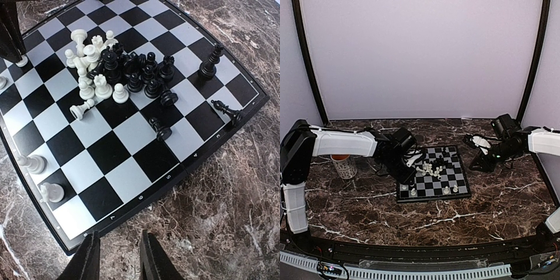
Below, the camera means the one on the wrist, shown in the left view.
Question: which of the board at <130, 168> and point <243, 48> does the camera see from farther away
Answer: Point <243, 48>

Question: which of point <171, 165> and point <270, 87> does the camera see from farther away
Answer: Point <270, 87>

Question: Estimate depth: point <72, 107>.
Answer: Roughly 0.181 m

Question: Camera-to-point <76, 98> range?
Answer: Roughly 0.199 m

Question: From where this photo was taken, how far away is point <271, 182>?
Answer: Roughly 0.197 m

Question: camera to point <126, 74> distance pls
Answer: Roughly 0.196 m

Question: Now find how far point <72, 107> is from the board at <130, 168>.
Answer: Roughly 0.080 m

